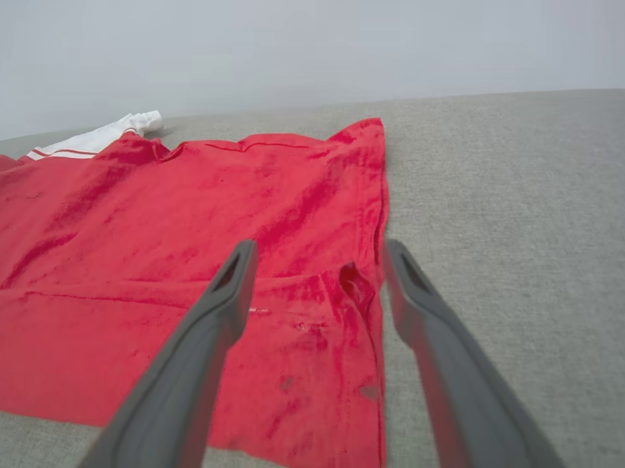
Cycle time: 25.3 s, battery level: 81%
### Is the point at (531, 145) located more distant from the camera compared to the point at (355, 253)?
yep

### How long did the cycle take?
25.3 s

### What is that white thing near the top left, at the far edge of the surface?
A piece of white cloth

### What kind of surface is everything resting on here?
It is a flat, plain grey surface in front of a pale background.

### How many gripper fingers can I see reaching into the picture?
Two

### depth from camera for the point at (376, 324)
16.2 cm from the camera.

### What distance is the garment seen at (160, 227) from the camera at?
Its depth is about 24.1 cm.

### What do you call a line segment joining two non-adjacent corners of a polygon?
It is called a diagonal.

